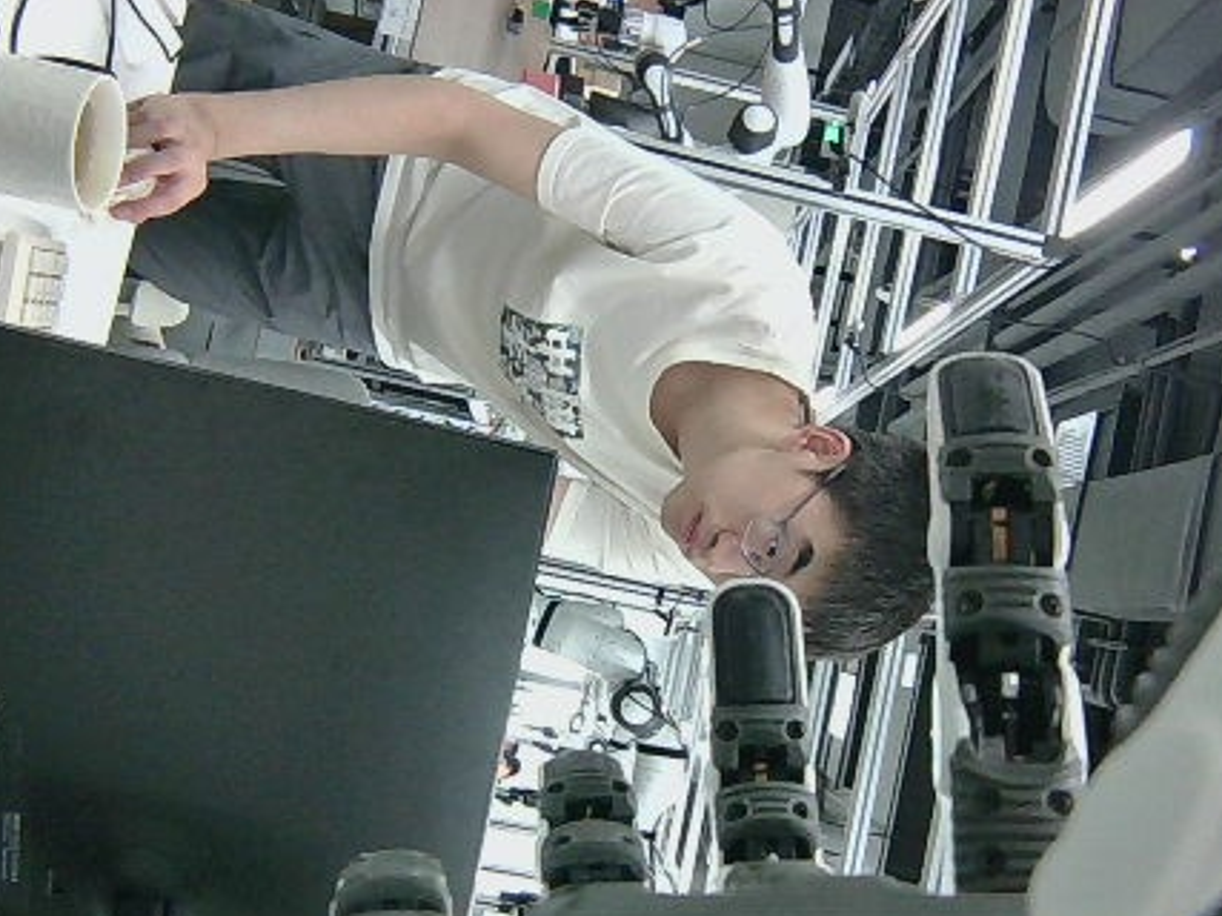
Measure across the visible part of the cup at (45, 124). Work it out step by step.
Actual span ≈ 8.4 cm
Endpoints: (26, 201), (60, 65)
Span in the image = sqrt((60 - 26)^2 + (201 - 65)^2) = 140 px
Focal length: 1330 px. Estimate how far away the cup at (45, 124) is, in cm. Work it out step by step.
Depth = focal length * actual span / span in the image = 1330 * 8.4 / 140 = 79.8 cm
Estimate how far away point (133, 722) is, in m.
0.64
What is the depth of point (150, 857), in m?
0.66
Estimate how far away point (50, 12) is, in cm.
90.9
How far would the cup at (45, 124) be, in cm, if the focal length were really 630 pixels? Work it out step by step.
Depth = focal length * actual span / span in the image = 630 * 8.4 / 140 = 37.8 cm
